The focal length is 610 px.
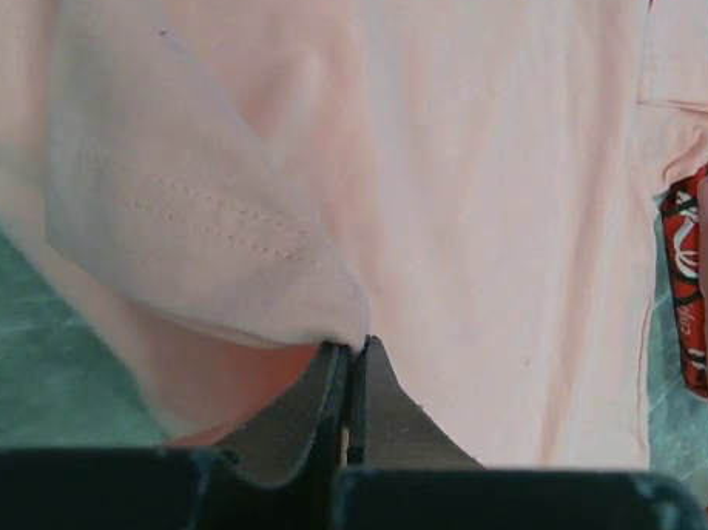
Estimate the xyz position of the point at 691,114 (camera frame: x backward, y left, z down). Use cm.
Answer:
(-42.3, -24.3, -10.8)

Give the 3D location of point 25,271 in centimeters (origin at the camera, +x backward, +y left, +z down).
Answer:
(-24.1, 12.9, 0.3)

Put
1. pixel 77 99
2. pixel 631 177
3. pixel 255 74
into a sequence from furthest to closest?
1. pixel 631 177
2. pixel 255 74
3. pixel 77 99

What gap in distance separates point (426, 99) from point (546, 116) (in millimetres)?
90

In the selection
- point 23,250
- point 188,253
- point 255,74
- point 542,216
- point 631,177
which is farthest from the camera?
point 631,177

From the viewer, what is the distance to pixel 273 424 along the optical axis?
0.090 metres

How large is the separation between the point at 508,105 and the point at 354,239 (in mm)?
118

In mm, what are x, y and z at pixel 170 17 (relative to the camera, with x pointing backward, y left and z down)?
(-239, 71, -96)

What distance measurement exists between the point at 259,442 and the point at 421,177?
0.839 ft

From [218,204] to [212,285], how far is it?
22mm

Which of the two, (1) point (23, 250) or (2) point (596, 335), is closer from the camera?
(1) point (23, 250)

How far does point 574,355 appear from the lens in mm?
442

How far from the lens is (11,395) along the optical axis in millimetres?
252

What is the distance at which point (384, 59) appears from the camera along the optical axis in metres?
0.290

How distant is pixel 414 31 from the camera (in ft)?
0.962

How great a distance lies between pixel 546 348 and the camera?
1.389ft

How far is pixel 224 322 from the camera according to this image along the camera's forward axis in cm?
16.6

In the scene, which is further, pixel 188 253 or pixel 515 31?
pixel 515 31

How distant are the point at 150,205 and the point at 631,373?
447 mm

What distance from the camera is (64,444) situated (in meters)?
0.270

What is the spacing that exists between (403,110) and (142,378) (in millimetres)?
177

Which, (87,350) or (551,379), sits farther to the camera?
(551,379)

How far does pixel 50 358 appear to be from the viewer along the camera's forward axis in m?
0.255
